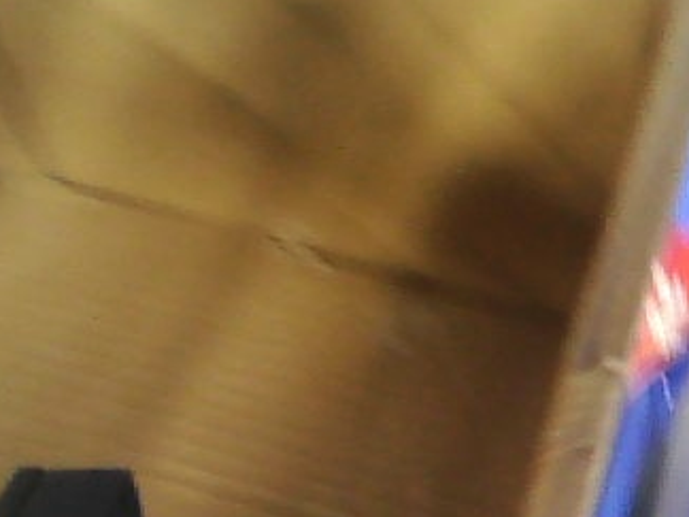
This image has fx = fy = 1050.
which of pixel (92, 81) and pixel (558, 139) does the camera see from farther away
Reply in plain English.

That's pixel (92, 81).

Tell me the distance between pixel (264, 120) and the carton at pixel (205, 262). Measure in mm. Reply in plain English.

Roughly 81 millimeters.

Now find how far pixel (441, 488) is from pixel (551, 122). Measure in mm. Reply in plain English.

Estimated: 142 millimeters.

How far is the carton at pixel (205, 262) from me, looking through this camera? Measure in mm. Reply in plain English.

Depth: 464 millimeters.

distance from camera to pixel (551, 122)? Measure in mm. Reply in plain English.

Around 350 millimeters.

